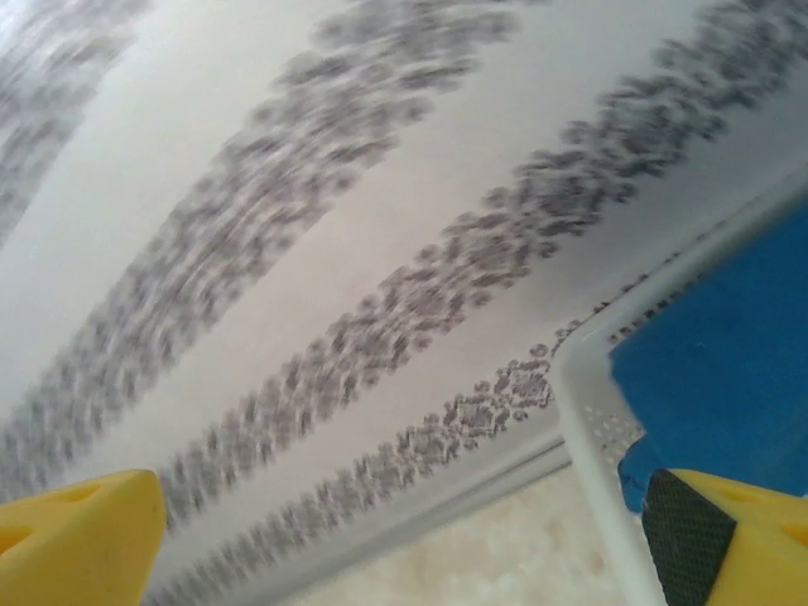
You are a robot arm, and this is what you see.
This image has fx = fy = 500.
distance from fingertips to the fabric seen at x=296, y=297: 28.2 centimeters
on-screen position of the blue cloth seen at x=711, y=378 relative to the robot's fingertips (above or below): Above
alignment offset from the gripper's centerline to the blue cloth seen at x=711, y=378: Right: 15.4 centimeters, then down: 6.7 centimeters
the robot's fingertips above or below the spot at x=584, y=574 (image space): Above
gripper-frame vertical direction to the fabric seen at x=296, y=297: Down
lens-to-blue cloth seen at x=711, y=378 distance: 24.7 centimeters
